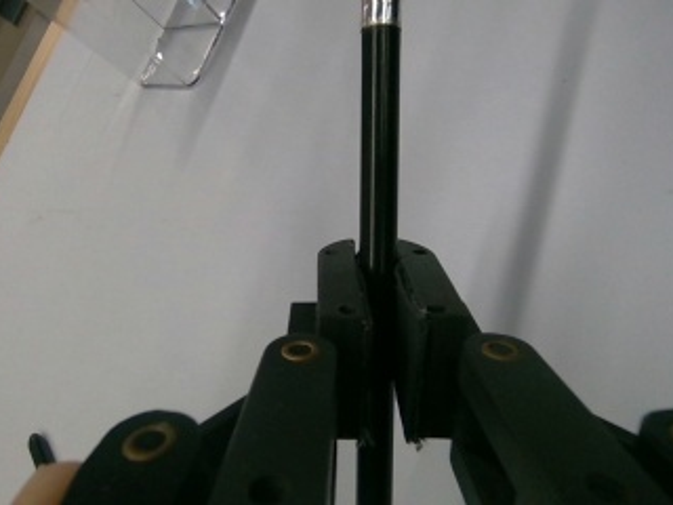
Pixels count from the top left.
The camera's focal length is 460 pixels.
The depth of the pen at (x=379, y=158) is 80 mm.
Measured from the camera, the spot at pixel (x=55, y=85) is 344 mm away.
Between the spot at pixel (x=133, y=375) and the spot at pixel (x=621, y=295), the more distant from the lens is the spot at pixel (x=133, y=375).
